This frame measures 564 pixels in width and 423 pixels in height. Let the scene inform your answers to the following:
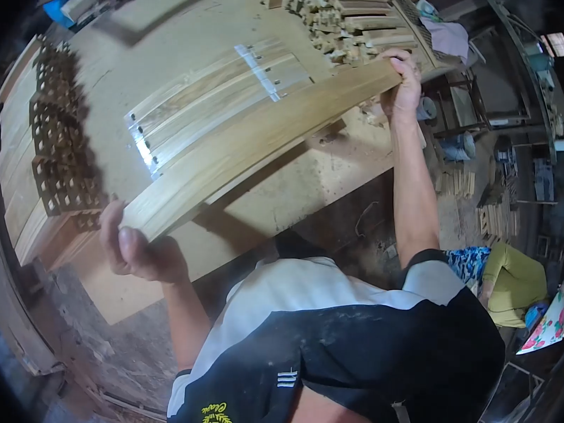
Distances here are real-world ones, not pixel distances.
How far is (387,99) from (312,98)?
0.179 metres

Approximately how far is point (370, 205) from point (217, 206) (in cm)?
119.0

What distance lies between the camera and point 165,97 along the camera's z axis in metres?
0.395

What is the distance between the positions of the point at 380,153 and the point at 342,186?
171 millimetres

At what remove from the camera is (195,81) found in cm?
41.8

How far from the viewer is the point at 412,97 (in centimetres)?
25.7

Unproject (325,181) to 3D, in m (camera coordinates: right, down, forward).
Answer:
(0.114, -0.078, 0.556)

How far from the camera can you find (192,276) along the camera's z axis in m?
0.498

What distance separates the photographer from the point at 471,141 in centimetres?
148.1

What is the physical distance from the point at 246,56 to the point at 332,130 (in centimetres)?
30.9

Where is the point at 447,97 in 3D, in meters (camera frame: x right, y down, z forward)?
(1.848, -1.314, 1.664)

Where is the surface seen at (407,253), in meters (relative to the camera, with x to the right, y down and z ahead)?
(0.210, 0.072, 0.318)

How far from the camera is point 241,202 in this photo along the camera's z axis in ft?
1.686

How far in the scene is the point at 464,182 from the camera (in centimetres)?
155.0

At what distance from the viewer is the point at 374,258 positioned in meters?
1.539

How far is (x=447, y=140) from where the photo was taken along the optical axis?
1683mm

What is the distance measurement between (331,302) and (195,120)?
0.445 meters
